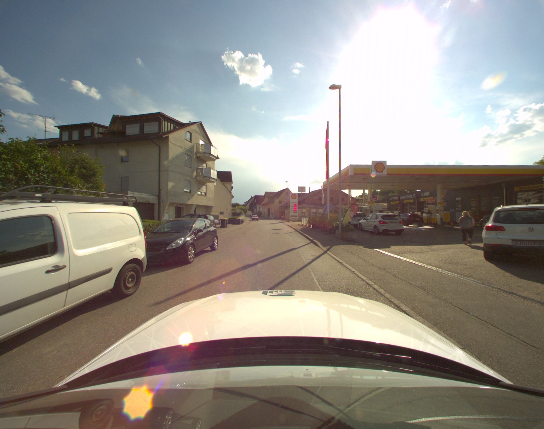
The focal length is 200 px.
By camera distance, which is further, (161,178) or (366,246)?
(161,178)

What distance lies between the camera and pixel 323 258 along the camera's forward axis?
23.1 ft

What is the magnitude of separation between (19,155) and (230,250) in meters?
6.84

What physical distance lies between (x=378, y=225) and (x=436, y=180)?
11.5m

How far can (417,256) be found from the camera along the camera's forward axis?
688 cm

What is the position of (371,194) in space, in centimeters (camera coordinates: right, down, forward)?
(997, -195, 2124)

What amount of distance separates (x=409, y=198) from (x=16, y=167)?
41.0 m

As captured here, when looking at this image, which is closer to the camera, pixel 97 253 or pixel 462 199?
pixel 97 253

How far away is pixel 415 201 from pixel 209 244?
3520 centimetres

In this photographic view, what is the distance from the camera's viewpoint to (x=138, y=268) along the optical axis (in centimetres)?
418

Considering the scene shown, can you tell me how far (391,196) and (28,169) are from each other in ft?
146

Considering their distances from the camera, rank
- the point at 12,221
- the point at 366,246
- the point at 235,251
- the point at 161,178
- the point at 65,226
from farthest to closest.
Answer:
1. the point at 161,178
2. the point at 366,246
3. the point at 235,251
4. the point at 65,226
5. the point at 12,221

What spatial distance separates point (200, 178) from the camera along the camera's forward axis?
77.1 feet

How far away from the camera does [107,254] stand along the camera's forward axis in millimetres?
3414

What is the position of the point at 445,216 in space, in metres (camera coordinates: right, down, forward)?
(17.27, 0.31, 20.69)

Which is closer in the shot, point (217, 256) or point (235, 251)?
point (217, 256)

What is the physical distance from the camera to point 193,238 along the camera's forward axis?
6.84m

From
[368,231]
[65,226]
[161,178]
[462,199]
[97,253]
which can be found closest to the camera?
[65,226]

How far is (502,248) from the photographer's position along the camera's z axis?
563 cm

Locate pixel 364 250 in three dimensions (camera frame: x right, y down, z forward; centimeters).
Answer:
(348, 144, 795)

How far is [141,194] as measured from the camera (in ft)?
57.6

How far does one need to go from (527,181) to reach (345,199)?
46316 millimetres

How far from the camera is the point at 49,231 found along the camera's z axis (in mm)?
2703
